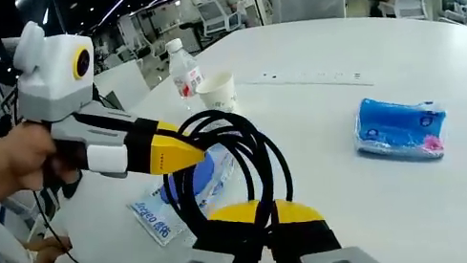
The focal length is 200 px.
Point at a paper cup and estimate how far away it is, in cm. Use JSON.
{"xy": [217, 90], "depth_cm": 35.6}
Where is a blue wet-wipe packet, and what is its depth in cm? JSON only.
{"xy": [396, 130], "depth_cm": 23.2}
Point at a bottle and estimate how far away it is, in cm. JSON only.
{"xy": [184, 71], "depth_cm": 37.7}
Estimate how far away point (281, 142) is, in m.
0.32
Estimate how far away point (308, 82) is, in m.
0.45
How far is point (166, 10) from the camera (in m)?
4.68
